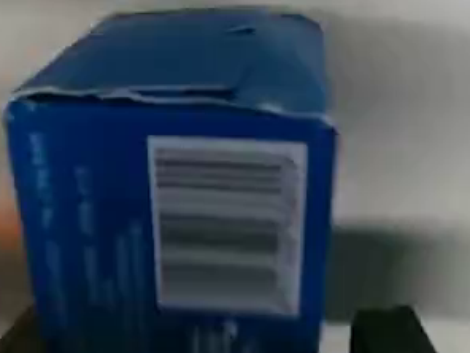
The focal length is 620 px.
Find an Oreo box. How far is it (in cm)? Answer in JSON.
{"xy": [172, 142], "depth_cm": 9.2}
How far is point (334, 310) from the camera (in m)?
0.18
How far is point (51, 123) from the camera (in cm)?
9.3
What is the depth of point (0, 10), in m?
0.15
